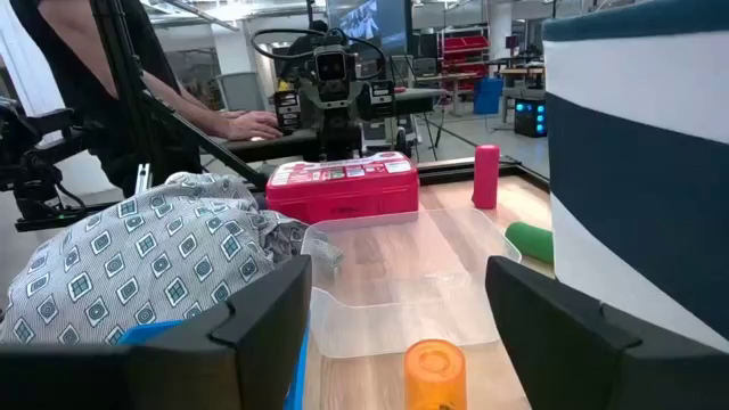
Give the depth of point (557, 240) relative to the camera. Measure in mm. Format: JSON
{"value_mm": 239}

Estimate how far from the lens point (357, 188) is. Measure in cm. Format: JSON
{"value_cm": 57.6}

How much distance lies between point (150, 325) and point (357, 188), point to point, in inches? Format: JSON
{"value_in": 13.5}

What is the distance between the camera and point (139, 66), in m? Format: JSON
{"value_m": 0.656}

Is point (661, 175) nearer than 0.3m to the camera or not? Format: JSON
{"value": true}

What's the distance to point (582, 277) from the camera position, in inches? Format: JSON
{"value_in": 8.3}

